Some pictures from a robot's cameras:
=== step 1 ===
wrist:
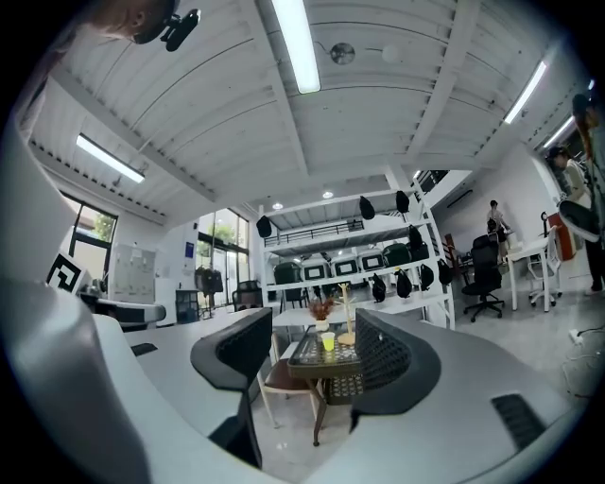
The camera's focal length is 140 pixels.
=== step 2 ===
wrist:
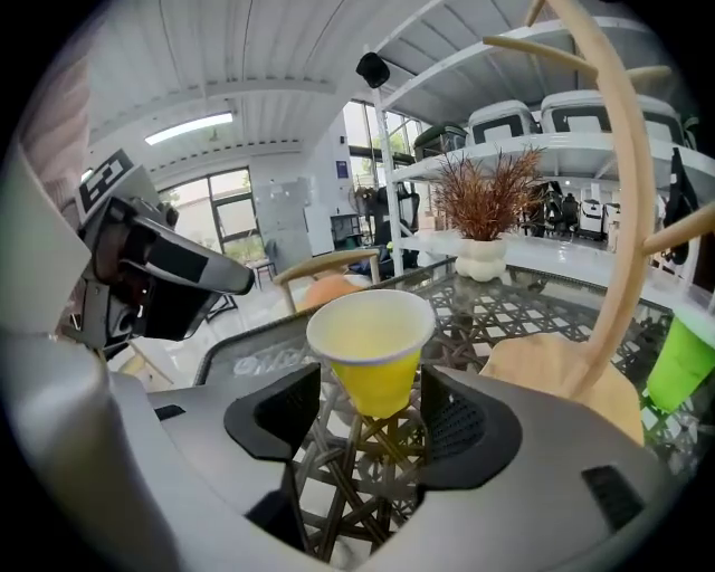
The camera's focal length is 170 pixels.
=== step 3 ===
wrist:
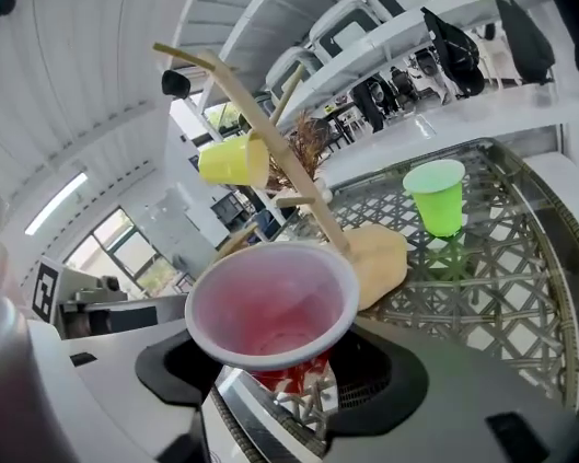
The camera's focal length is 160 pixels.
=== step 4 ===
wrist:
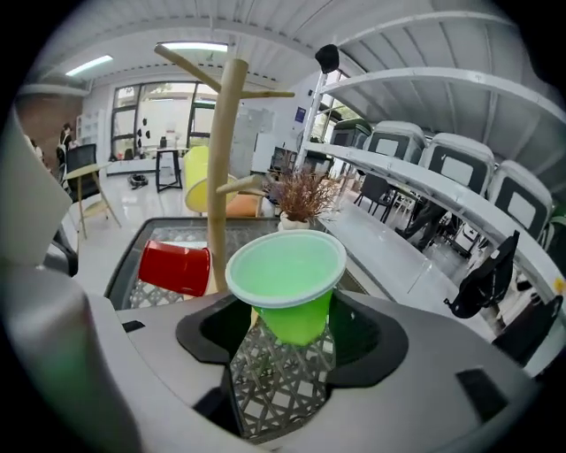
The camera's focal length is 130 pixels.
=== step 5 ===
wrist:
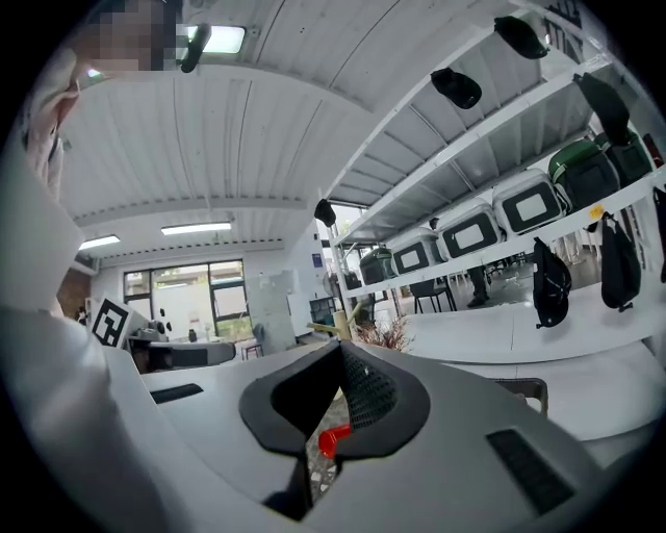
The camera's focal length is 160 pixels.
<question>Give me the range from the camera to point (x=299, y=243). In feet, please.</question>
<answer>~14.8ft</answer>
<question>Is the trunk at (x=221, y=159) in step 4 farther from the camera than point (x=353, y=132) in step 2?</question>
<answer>no</answer>
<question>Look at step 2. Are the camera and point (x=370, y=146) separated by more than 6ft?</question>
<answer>yes</answer>
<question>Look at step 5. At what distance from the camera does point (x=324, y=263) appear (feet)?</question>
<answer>~15.7ft</answer>
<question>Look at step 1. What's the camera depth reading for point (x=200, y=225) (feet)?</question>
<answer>~13.2ft</answer>
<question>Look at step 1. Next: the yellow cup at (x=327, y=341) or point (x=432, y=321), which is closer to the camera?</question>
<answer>the yellow cup at (x=327, y=341)</answer>
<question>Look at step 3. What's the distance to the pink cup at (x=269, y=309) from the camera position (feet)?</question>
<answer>~0.3ft</answer>
